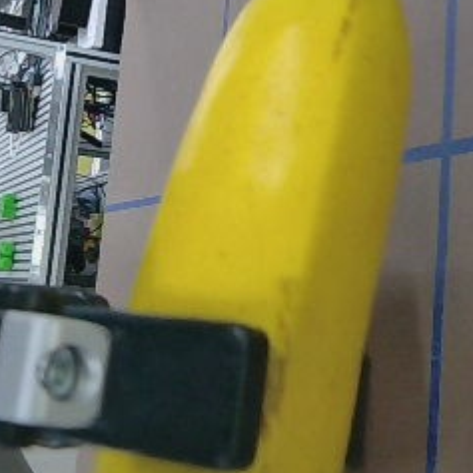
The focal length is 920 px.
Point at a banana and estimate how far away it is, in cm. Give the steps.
Position in the image: (266, 238)
Edge pixels: (143, 260), (370, 301)
Apparent span = √((370 - 143)² + (301 - 260)²) = 231 px
Real span ≈ 3.9 cm
Distance from the camera = focal length × real span / apparent span = 920 × 3.9 / 231 = 15.5 cm
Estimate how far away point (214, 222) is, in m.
0.151
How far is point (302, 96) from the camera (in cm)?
15.1
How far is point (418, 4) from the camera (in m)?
0.676
